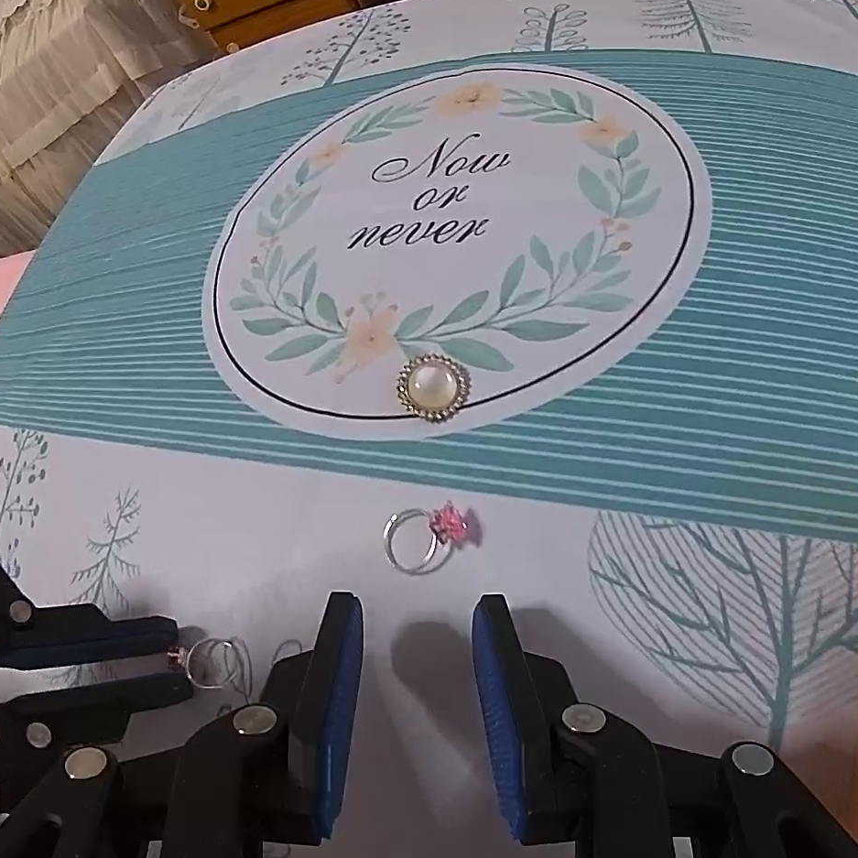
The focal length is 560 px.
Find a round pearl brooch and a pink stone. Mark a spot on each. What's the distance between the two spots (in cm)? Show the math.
Round pearl brooch: pixel (434, 389), depth ≈ 16.0 cm
Pink stone: pixel (424, 536), depth ≈ 14.6 cm
Offset across the image ≈ 4.1 cm
Depth offset = 16.0 - 14.6 = 1.4 cm
Total distance = √(offset across the image² + depth offset²) = √(4.1² + 1.4²) = 4.3 cm
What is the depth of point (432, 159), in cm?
20.4
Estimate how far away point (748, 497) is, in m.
0.12
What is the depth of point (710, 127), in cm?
16.5
